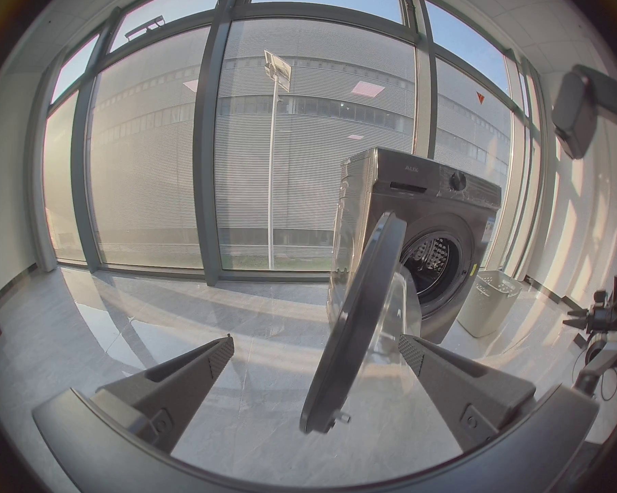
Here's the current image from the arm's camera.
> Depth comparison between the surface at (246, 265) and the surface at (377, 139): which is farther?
surface at (246, 265)
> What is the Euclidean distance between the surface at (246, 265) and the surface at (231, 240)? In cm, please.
22.1
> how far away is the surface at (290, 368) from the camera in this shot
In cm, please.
65.7
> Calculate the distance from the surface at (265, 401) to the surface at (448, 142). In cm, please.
190.6
